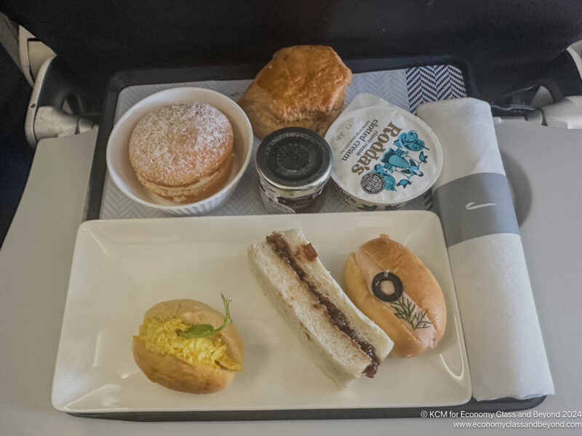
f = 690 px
The camera sees the white rectangular plate seen at (268,338) at a depth of 0.390 m.
The rolled white napkin seen at (487,255) is at a depth of 0.382 m.
The range from the camera to the white bread sandwich seen at (318,308) is 0.378 m.
The depth of the white ceramic ramekin seen at (153,103) is 0.420 m.
Straight-line distance, the white ceramic ramekin seen at (153,103) to the bread bun seen at (412,293): 0.192 m.
Looking through the camera, the bread bun seen at (412,293) is about 0.369 m away.
The estimated distance from the white bread sandwich seen at (318,308) to the white rectangular plate seen at (268,338) is 0.035 m.
The distance separating the rolled white napkin seen at (487,255) and the spot at pixel (289,192) is roughly 0.115 m.
